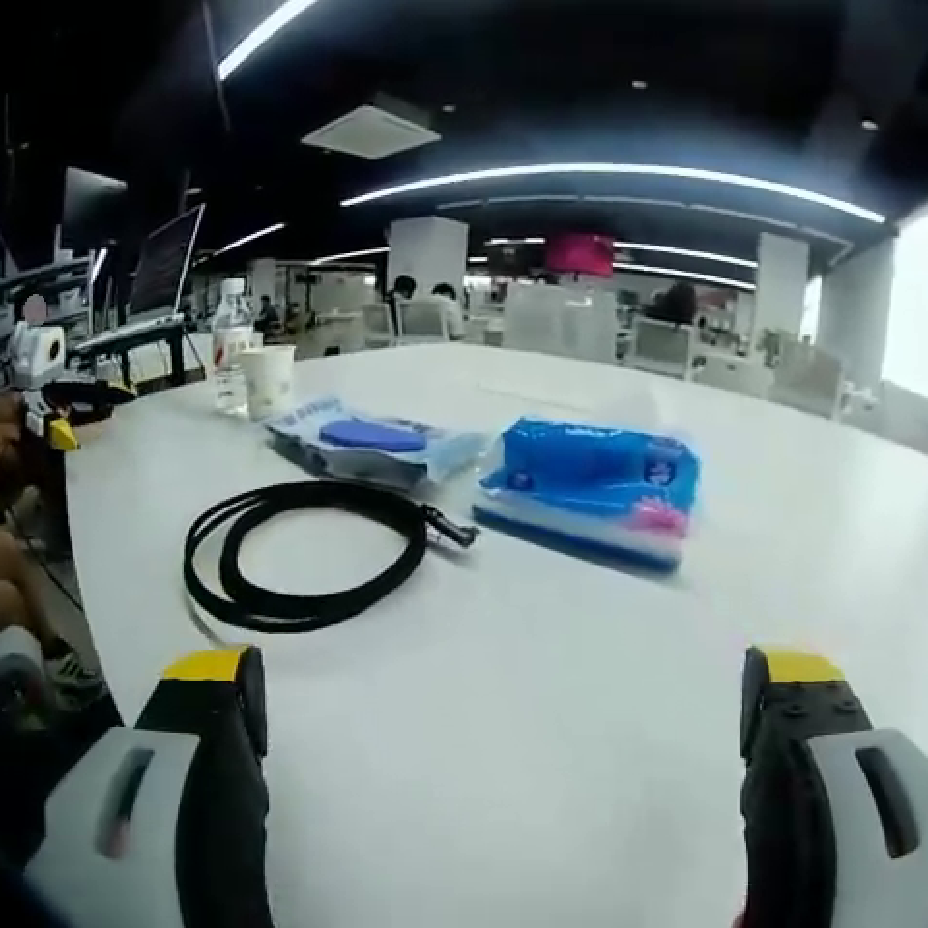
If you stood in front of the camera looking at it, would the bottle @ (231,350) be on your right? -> yes
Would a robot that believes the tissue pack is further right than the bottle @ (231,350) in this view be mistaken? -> no
